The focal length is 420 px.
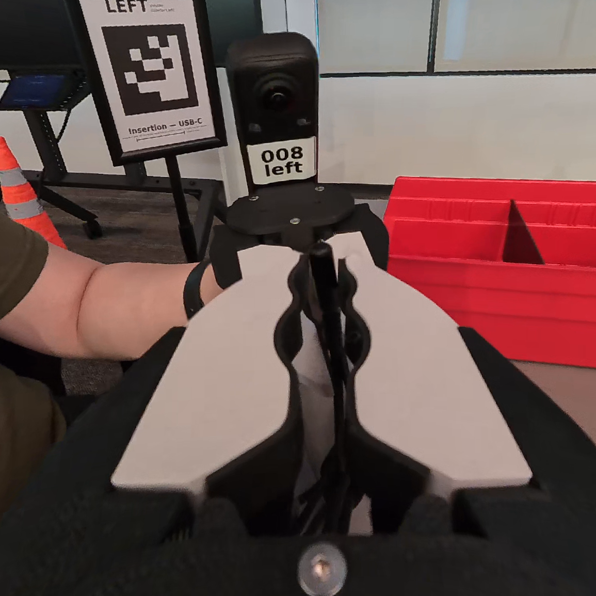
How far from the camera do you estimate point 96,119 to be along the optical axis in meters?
2.893

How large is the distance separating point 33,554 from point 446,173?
299.9cm

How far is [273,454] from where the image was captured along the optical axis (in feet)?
0.235

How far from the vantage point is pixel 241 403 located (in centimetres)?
7.9

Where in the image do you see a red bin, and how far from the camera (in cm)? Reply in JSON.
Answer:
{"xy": [584, 320], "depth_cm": 31.2}

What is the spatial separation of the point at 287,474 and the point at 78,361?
1.703 meters

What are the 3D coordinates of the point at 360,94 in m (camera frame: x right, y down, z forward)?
(0.412, -1.325, 2.610)

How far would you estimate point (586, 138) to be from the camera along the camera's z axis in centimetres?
240.2

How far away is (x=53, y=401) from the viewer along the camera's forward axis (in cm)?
48.3

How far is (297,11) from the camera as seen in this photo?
8.032 ft

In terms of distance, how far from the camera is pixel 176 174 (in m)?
0.942

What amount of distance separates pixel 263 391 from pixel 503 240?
1.598 ft

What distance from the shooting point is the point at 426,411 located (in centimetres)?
7.5

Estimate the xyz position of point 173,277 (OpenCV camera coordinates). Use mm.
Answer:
(-112, -20, 391)
